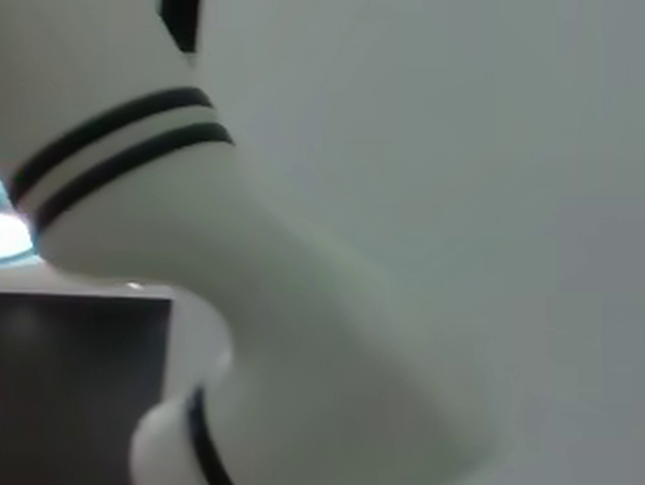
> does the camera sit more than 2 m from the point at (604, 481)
Nope.
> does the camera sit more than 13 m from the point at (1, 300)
Nope.
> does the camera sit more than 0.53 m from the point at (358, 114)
Yep.
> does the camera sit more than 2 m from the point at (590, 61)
Nope.
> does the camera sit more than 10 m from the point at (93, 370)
Nope.
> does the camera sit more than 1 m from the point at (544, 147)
Nope.
